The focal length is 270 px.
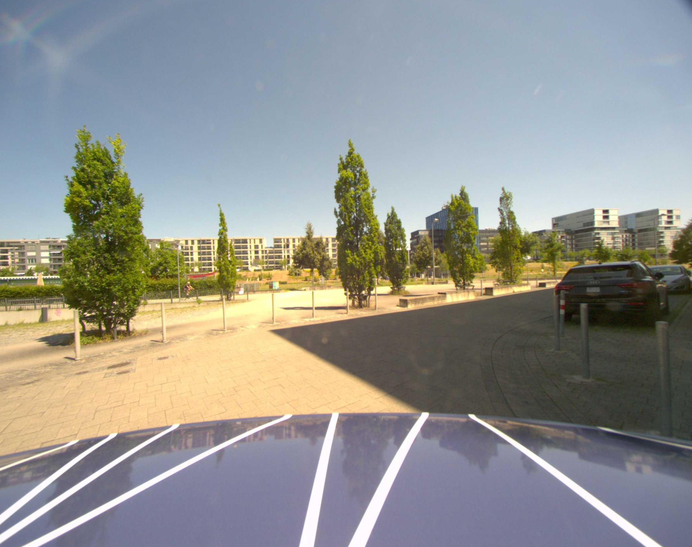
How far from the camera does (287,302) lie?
59.1ft

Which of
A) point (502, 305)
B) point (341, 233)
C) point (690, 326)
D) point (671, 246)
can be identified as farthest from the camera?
point (671, 246)

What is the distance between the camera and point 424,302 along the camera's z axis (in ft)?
41.4

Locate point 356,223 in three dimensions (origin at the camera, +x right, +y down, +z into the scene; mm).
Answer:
(468, -2232, 12080)

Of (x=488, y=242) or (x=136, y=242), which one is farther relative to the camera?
(x=488, y=242)

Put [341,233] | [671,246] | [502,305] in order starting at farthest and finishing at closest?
[671,246] → [502,305] → [341,233]

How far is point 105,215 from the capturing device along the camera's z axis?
22.2 feet

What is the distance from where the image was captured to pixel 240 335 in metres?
7.51

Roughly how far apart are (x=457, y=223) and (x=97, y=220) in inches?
688

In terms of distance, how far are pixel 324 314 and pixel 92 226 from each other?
7.77m

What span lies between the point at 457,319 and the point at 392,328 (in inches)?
104

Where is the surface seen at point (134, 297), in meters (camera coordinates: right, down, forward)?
(-5.96, 0.67, 7.23)

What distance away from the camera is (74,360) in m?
5.36

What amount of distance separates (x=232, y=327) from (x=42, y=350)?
4.56 m

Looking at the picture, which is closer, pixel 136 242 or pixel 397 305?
pixel 136 242

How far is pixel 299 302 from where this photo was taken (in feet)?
58.5

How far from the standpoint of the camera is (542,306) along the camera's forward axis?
12.2 meters

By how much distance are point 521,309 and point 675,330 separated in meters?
4.69

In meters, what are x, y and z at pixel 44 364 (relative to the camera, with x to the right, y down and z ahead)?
(-6.16, 1.87, 5.15)

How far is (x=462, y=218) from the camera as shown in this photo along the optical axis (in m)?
17.5

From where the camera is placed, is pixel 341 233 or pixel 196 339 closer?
pixel 196 339

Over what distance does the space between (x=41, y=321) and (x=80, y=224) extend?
1757 centimetres

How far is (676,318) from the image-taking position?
27.0 feet
